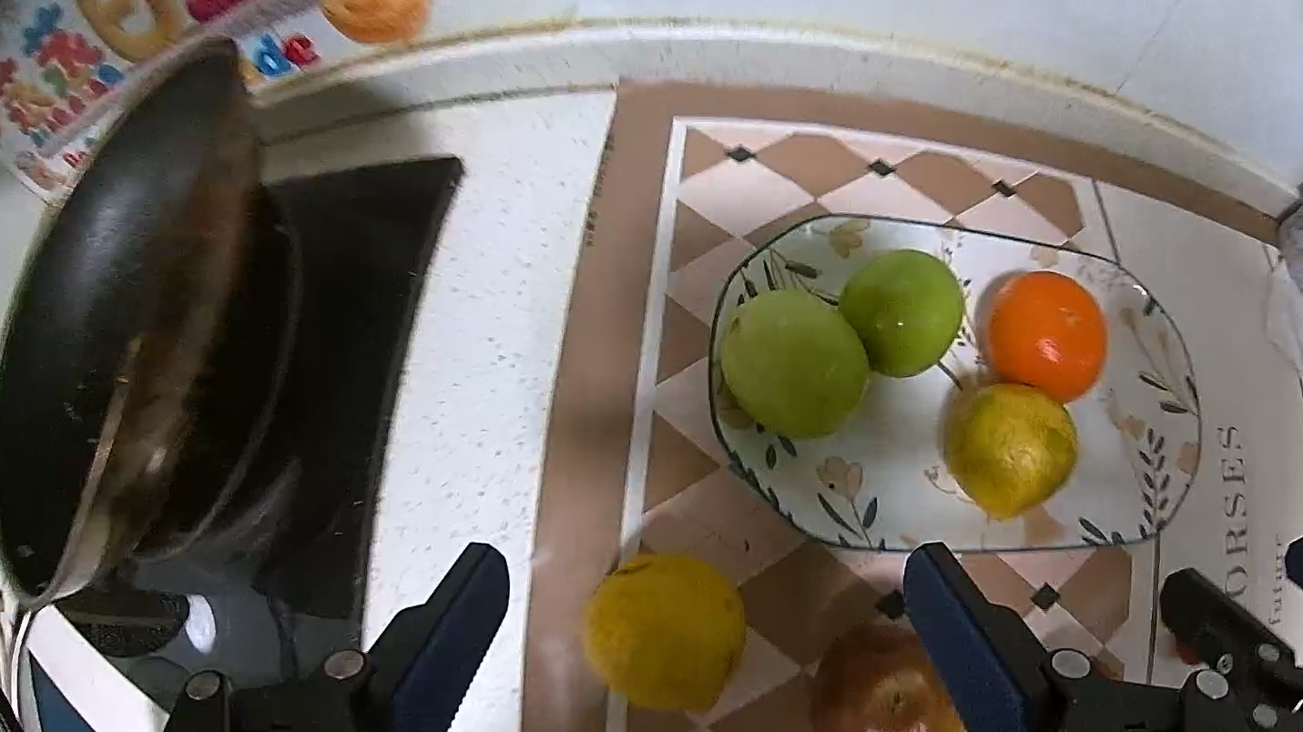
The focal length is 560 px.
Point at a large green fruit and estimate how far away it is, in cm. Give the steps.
Pixel: (792, 360)
Edge pixels: (734, 314), (851, 410)
Size in pixels = sqrt((851 - 734)^2 + (410 - 314)^2) = 151 px
Real size ≈ 5.8 cm
Depth = focal length * real size / size in pixels = 560 * 5.8 / 151 = 21.5 cm
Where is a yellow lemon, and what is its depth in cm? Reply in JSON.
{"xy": [666, 623], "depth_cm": 17.6}
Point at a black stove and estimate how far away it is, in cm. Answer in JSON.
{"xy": [256, 594], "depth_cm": 22.5}
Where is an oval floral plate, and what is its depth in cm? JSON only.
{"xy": [873, 487], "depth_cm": 23.6}
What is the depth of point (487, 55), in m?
0.293
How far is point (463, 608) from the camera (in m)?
0.088
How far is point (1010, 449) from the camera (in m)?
0.188
